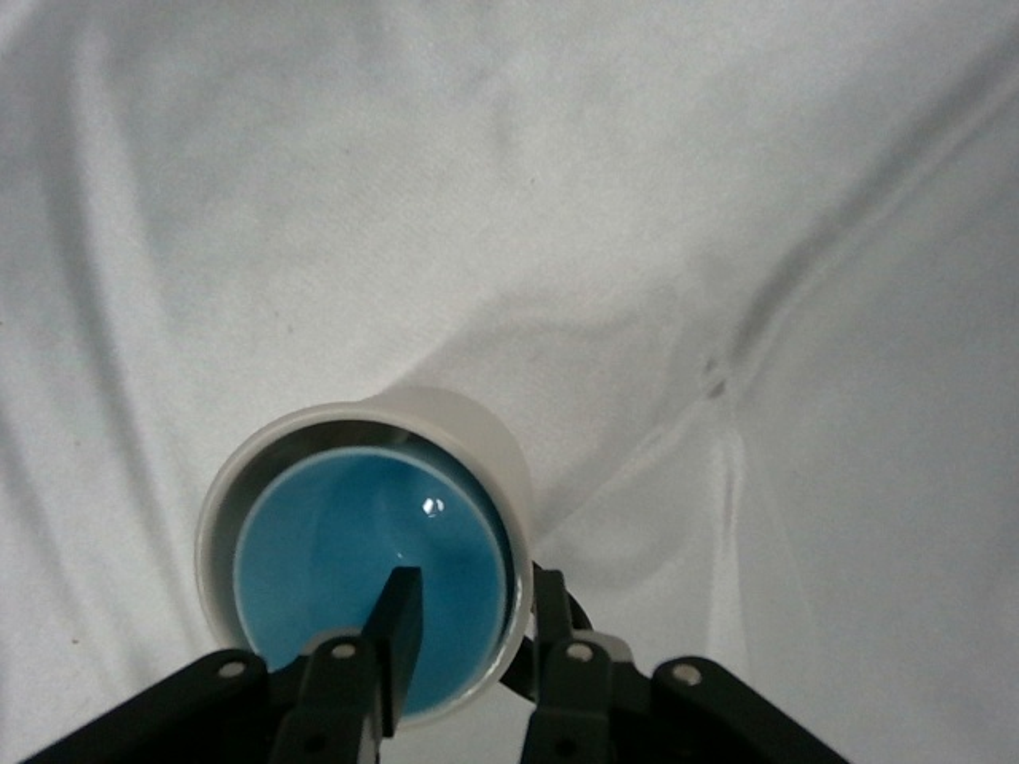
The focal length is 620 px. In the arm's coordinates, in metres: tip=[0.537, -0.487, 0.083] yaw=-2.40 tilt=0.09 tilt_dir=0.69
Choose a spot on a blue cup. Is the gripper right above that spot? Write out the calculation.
Blue cup: pixel (352, 513)
Spot straight below the gripper: (477, 617)
Gap right in the image ≈ -0.043 m
Gap up in the image ≈ 0.021 m
Image right, in the arm's axes = (cos(yaw), sin(yaw)) = (cos(-2.40), sin(-2.40)) = (-0.737, -0.675)
Image up, in the arm's axes = (-sin(yaw), cos(yaw)) = (0.675, -0.737)
Move = gap right × image right + gap up × image up = -0.043 × (-0.737, -0.675) + 0.021 × (0.675, -0.737) = (0.046, 0.014) m
New position = tip + move = (0.537, -0.487) + (0.046, 0.014) = (0.583, -0.473) m
Length of the move = √(0.046² + 0.014²) = 0.048 m
Lined up (within 0.02 m)? 0.048 ≥ 0.02, so no
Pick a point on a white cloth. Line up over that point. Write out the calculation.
White cloth: pixel (702, 237)
Spot straight below the gripper: (477, 617)
Gap right in the image ≈ 0.077 m
Gap up in the image ≈ 0.110 m
Image right, in the arm's axes = (cos(yaw), sin(yaw)) = (cos(-2.40), sin(-2.40)) = (-0.737, -0.675)
Image up, in the arm's axes = (-sin(yaw), cos(yaw)) = (0.675, -0.737)
Move = gap right × image right + gap up × image up = 0.077 × (-0.737, -0.675) + 0.110 × (0.675, -0.737) = (0.018, -0.133) m
New position = tip + move = (0.537, -0.487) + (0.018, -0.133) = (0.555, -0.620) m
Length of the move = √(0.018² + (-0.133)²) = 0.134 m
Already lined up (within 0.02 m)? 0.134 ≥ 0.02, so no
